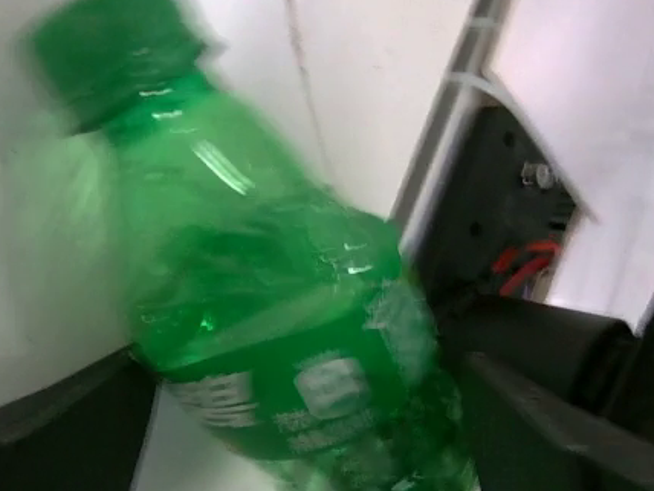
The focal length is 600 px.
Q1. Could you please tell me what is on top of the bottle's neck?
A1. A green cap

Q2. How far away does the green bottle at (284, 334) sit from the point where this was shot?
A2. The green bottle at (284, 334) sits about 10.6 centimeters away.

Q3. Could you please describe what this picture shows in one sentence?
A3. A slightly blurry close-up shows a crinkled green plastic bottle with a green cap, in front of pale surfaces with some dark parts and a red-orange item off to the right.

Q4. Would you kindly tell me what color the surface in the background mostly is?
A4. White or off-white

